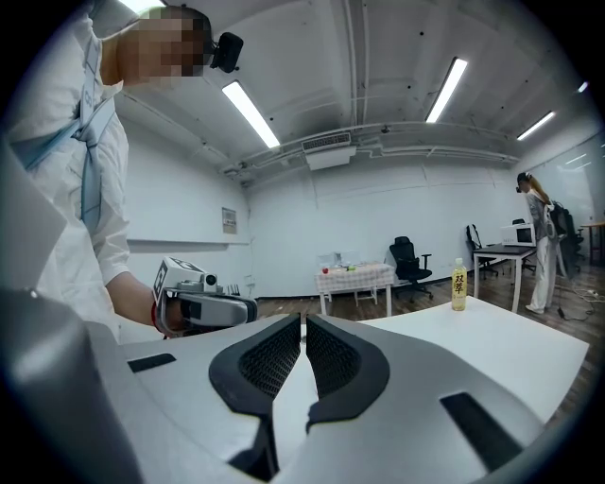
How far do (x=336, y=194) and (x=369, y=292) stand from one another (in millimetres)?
2071

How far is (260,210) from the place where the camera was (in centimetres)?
312.3

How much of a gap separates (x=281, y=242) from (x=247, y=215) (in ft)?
3.48

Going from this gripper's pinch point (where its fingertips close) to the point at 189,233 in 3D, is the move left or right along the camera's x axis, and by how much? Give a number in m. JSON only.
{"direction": "left", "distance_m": 1.681}

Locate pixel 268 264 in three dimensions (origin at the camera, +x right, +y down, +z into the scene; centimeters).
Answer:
(-77.5, 46.9, 305.2)

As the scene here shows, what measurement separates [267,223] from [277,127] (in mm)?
1909

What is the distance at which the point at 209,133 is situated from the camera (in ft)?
5.35

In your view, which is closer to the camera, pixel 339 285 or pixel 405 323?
pixel 405 323

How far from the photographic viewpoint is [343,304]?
233.4 cm

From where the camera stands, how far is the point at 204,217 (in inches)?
80.40

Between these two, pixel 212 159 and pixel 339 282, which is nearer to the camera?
pixel 339 282

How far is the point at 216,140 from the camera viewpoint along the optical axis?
5.913ft

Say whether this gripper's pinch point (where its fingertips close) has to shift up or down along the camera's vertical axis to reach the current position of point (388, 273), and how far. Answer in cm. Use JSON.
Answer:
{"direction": "down", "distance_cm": 33.1}

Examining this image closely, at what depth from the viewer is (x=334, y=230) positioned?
2.76 m

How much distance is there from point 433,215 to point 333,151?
2352 mm

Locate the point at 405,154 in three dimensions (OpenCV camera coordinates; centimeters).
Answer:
(190.6, -167.3, 209.8)

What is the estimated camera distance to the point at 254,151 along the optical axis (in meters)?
2.38

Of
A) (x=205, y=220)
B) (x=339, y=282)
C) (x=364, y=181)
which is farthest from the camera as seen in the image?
(x=364, y=181)

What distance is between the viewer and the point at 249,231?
3159 mm

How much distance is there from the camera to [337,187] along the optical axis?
9.025ft

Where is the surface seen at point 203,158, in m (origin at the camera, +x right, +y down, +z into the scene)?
(-1.767, -1.490, 1.976)

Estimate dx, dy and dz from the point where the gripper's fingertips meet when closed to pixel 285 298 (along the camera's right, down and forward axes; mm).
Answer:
(-412, 1159, 2869)

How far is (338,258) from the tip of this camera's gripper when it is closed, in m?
2.31

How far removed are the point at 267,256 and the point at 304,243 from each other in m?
0.90

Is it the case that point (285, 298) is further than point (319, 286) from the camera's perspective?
Yes

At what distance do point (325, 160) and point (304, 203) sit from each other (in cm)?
95.3

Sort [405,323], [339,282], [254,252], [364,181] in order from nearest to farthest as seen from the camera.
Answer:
1. [405,323]
2. [339,282]
3. [364,181]
4. [254,252]
